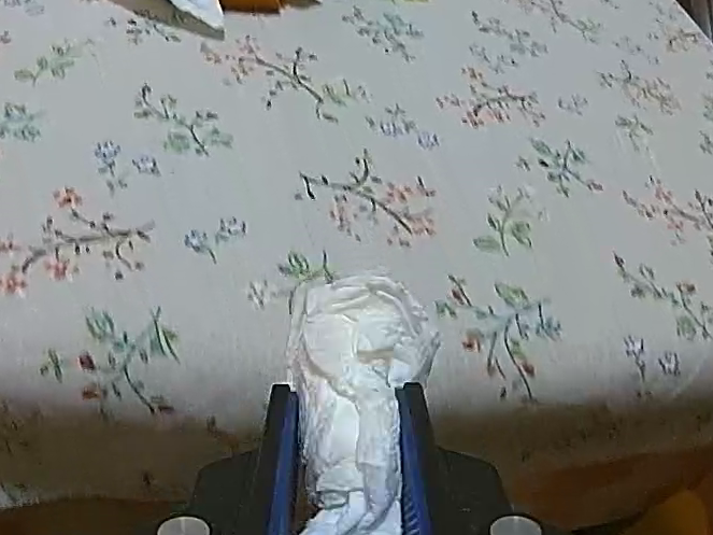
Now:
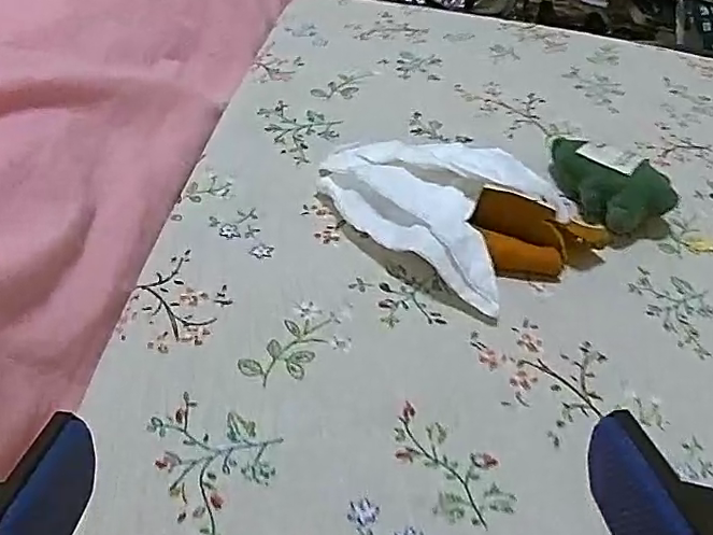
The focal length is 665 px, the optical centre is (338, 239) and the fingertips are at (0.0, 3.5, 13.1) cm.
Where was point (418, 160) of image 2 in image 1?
out of view
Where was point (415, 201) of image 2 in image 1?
out of view
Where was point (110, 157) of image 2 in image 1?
out of view
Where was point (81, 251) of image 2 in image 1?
out of view
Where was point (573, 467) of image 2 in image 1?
[284, 119]
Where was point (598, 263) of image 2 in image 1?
[316, 4]
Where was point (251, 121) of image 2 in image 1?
out of view
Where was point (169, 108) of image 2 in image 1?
out of view
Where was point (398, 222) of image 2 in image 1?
out of view
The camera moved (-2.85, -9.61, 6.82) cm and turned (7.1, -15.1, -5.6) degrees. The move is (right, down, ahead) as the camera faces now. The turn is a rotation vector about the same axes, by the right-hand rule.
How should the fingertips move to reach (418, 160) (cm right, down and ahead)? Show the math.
In image 1: out of view, so can't triangulate
Depth ≈ 30.2 cm
Right of the camera = (x - centre x) * depth / focal length = (418 - 338) * 30.2 / 665 = 3.6 cm
Down from the camera = (y - centre y) * depth / focal length = (160 - 239) * 30.2 / 665 = -3.6 cm
Offset = (right, down, depth) - fingertips = (3.6, -3.6, 30.2) - (0.0, 3.5, 13.1) = (3.6, -7.1, 17.1) cm
Would the fingertips close on that exact spot? no
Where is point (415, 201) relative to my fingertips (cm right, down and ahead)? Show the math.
In image 1: out of view, so can't triangulate
Depth ≈ 28.5 cm
Right of the camera = (x - centre x) * depth / focal length = (415 - 338) * 28.5 / 665 = 3.3 cm
Down from the camera = (y - centre y) * depth / focal length = (201 - 239) * 28.5 / 665 = -1.6 cm
Offset = (right, down, depth) - fingertips = (3.3, -1.6, 28.5) - (0.0, 3.5, 13.1) = (3.3, -5.1, 15.4) cm
Would the fingertips close on that exact spot? no
